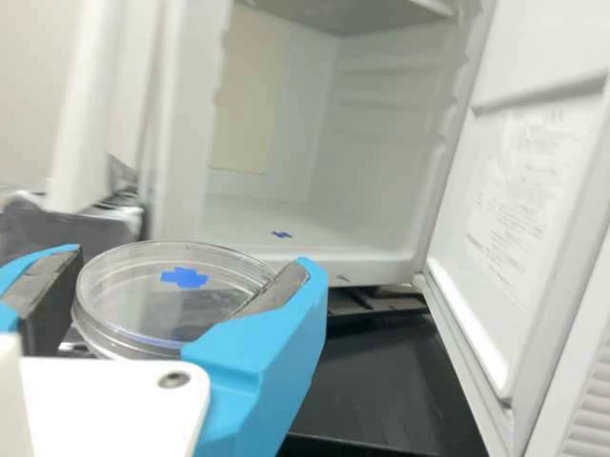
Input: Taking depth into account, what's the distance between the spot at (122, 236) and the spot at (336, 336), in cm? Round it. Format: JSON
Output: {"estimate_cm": 23}
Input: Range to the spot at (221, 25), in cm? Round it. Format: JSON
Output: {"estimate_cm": 34}
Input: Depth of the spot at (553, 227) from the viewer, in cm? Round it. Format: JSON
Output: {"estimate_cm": 23}
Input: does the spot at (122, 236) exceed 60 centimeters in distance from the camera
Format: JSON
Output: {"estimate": false}
